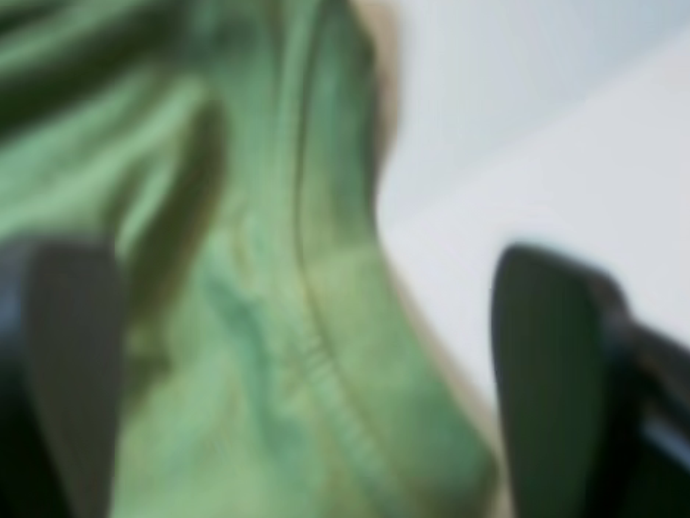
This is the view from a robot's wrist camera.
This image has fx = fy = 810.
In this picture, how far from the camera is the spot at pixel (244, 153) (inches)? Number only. 8.8
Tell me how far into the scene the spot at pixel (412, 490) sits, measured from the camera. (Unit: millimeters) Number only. 178
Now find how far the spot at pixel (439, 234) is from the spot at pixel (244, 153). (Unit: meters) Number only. 0.057
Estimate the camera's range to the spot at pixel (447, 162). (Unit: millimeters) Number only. 227
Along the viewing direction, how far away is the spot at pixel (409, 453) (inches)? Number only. 7.2
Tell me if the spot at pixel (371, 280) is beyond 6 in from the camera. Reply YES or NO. YES
